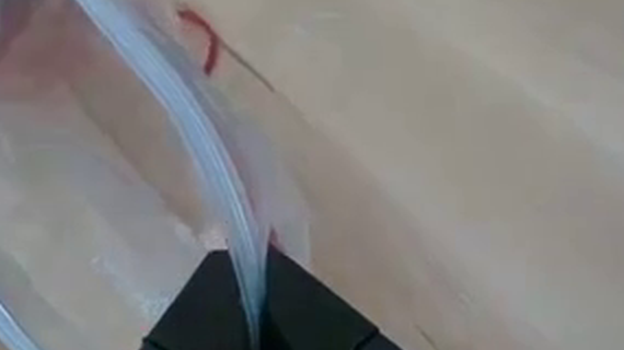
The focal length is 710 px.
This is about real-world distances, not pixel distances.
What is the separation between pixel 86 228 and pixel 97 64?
0.229 feet

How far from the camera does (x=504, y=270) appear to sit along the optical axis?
0.217 meters

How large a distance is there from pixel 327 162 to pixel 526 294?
0.233 ft

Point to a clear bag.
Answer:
[22,95]

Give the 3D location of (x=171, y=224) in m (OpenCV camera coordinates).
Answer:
(-0.050, 0.018, 0.250)

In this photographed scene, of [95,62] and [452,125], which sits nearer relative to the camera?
[452,125]

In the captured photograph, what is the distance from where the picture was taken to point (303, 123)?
0.248m

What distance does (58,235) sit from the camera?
0.856 ft

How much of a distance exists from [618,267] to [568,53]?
0.064m

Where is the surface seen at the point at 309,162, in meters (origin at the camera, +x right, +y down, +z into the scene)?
(-0.002, -0.004, 0.243)

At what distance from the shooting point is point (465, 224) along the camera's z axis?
22.3 cm

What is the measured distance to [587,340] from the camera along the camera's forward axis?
20.6 centimetres

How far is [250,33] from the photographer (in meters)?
0.264

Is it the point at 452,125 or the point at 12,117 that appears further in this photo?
the point at 12,117

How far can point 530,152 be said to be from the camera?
22.3cm

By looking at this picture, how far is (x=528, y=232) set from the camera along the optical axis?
0.218 metres

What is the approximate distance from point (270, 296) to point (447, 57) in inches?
6.65
